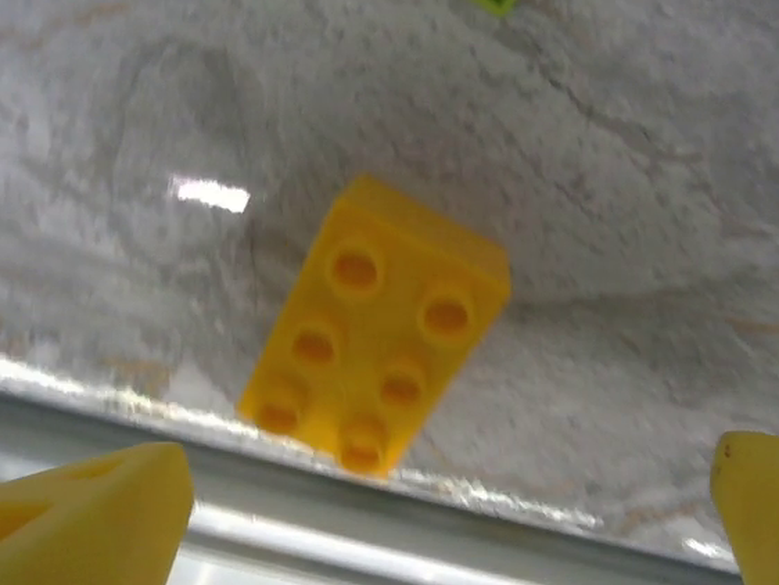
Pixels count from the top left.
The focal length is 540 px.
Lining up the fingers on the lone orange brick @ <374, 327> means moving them 1.3 cm left and 2.3 cm up.
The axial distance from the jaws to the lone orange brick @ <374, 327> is 0.8 cm.
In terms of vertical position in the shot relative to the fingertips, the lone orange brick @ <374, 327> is further up.
